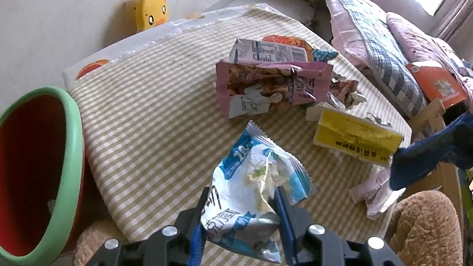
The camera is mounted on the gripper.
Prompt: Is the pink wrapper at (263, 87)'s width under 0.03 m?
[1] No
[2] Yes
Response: 1

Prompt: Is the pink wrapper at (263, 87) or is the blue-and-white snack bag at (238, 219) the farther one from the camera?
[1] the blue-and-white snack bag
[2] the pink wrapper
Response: 2

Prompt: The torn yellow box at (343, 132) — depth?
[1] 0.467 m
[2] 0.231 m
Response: 2

